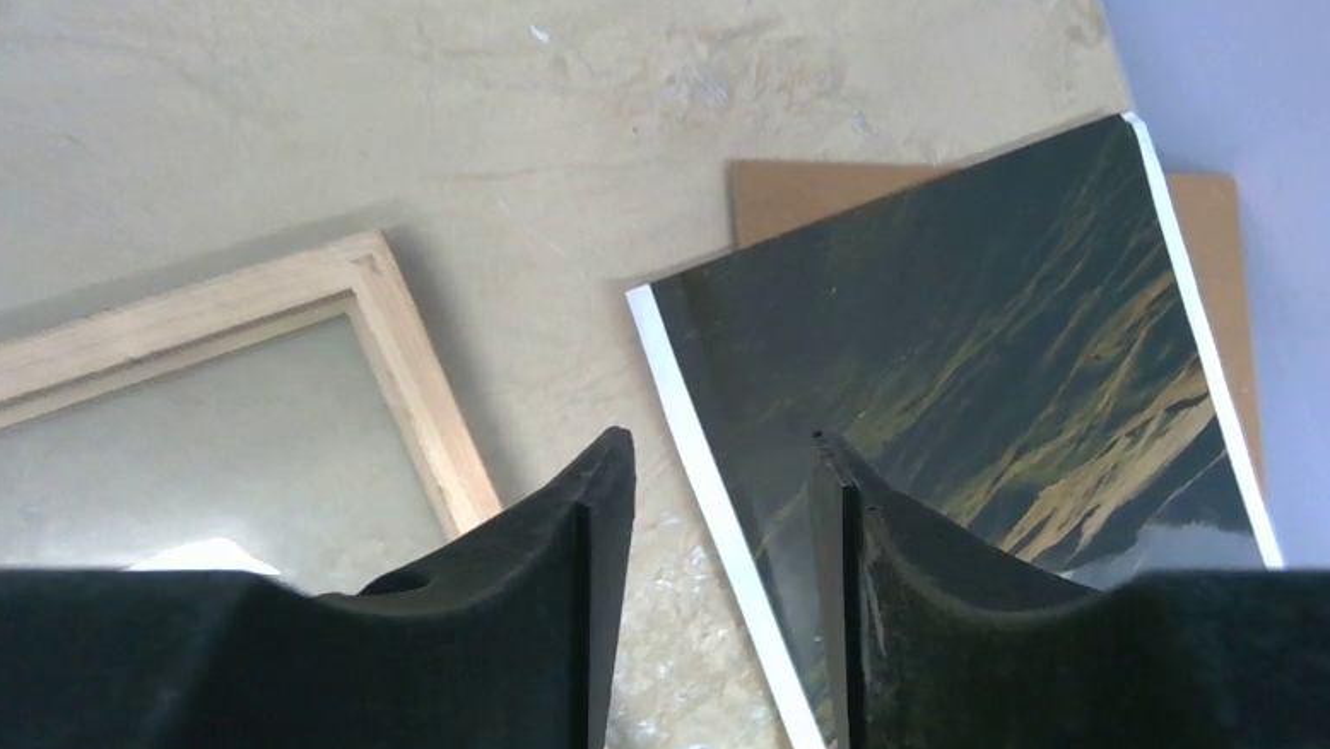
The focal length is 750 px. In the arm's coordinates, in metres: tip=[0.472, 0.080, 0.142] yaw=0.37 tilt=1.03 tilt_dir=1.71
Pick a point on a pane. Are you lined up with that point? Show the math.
Pane: pixel (243, 452)
Going straight down, the gripper lands at: (599, 439)
Gap right in the picture ~ -0.111 m
Gap up in the picture ~ -0.004 m
Picture right, in the arm's axes = (cos(yaw), sin(yaw)) = (cos(0.37), sin(0.37)) = (0.932, 0.362)
Picture up, in the arm's axes = (-sin(yaw), cos(yaw)) = (-0.362, 0.932)
Move = gap right * picture right + gap up * picture up = -0.111 * (0.932, 0.362) + (-0.004) * (-0.362, 0.932) = (-0.102, -0.044) m
Target = tip + move = (0.472, 0.080) + (-0.102, -0.044) = (0.370, 0.036) m
Distance to move = sqrt((-0.102)**2 + (-0.044)**2) = 0.111 m
Lined up (within 0.02 m)? 0.111 >= 0.02, so no
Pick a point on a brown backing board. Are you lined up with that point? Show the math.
Brown backing board: pixel (787, 192)
Going straight down, the gripper lands at: (599, 439)
Gap right in the picture ~ 0.075 m
Gap up in the picture ~ 0.100 m
Picture right, in the arm's axes = (cos(yaw), sin(yaw)) = (cos(0.37), sin(0.37)) = (0.932, 0.362)
Picture up, in the arm's axes = (-sin(yaw), cos(yaw)) = (-0.362, 0.932)
Move = gap right * picture right + gap up * picture up = 0.075 * (0.932, 0.362) + 0.100 * (-0.362, 0.932) = (0.034, 0.120) m
Target = tip + move = (0.472, 0.080) + (0.034, 0.120) = (0.506, 0.200) m
Distance to move = sqrt(0.034**2 + 0.120**2) = 0.125 m
Lined up (within 0.02 m)? 0.125 >= 0.02, so no
